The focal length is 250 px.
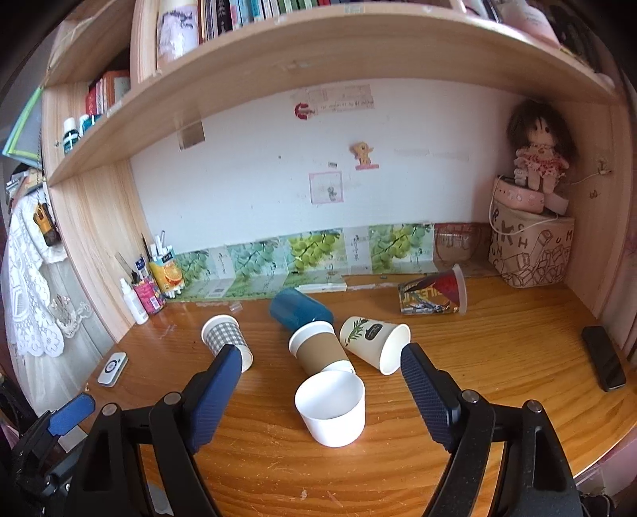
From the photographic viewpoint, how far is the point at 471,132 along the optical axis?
1.282 ft

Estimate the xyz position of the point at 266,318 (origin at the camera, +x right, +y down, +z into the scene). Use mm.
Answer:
(-111, 75, 480)

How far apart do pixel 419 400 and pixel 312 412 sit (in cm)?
14.2

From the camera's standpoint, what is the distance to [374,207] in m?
0.519

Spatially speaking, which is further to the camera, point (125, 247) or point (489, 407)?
point (125, 247)

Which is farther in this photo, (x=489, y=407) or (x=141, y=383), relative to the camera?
(x=141, y=383)

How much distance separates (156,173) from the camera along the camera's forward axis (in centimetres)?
51.6

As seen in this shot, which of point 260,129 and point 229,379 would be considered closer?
point 229,379

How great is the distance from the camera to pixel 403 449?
0.720 feet

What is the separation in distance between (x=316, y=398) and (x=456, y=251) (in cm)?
50.5

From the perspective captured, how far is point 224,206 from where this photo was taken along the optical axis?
55.5 cm

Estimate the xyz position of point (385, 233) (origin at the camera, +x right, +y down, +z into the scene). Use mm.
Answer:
(144, -109, 545)

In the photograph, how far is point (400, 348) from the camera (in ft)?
1.047

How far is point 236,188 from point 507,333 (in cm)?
63.8

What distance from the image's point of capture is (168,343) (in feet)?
1.471

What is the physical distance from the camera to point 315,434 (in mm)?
227

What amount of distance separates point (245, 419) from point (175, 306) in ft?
1.401
